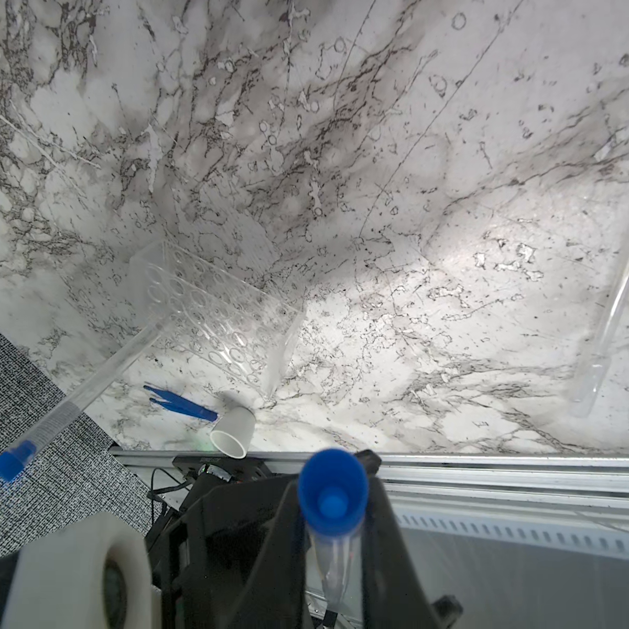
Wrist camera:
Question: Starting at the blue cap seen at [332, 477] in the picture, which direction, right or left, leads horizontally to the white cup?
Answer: left

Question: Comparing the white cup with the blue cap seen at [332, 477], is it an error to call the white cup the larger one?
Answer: no

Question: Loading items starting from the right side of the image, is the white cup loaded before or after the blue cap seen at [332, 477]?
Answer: after

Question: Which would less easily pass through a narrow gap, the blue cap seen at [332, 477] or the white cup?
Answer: the white cup

